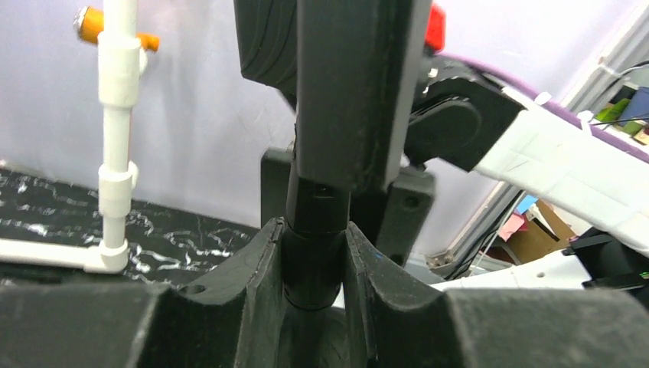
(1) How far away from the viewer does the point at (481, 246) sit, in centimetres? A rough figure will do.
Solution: 66cm, roughly.
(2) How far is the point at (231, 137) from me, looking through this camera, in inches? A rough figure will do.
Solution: That's 22in.
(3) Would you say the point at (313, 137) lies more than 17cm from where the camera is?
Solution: no
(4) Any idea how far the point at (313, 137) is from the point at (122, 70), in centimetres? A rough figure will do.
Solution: 31cm or so.
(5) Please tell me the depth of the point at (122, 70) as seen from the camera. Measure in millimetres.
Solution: Its depth is about 307mm.
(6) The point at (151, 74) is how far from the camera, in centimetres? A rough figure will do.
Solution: I'd say 49cm.
